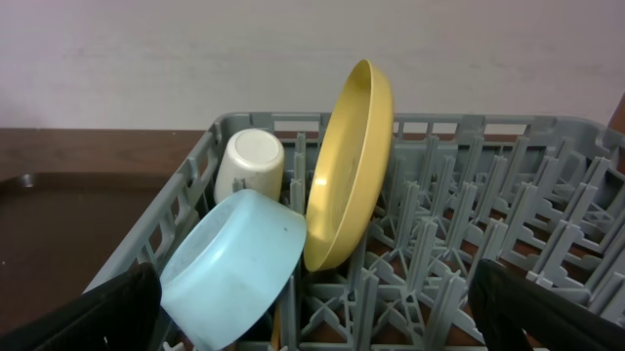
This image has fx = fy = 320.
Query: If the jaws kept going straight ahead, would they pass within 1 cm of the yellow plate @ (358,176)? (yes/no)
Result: no
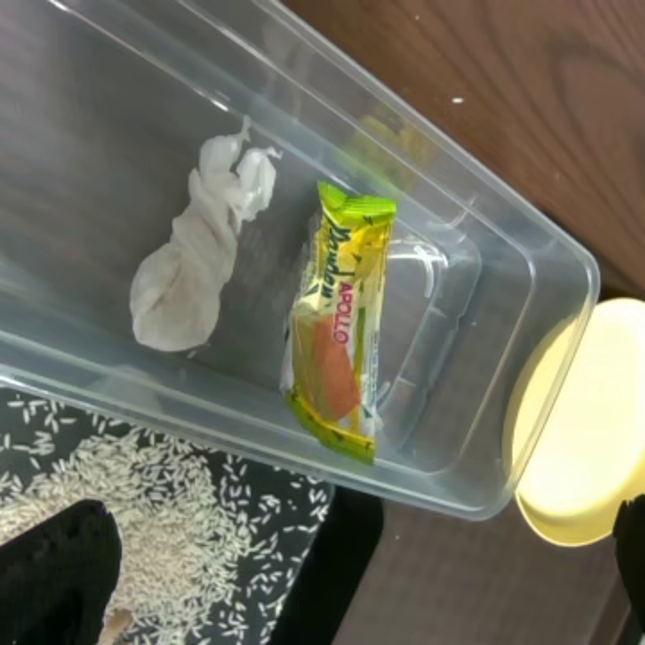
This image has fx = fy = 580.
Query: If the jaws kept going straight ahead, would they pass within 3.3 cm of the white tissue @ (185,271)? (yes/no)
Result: no
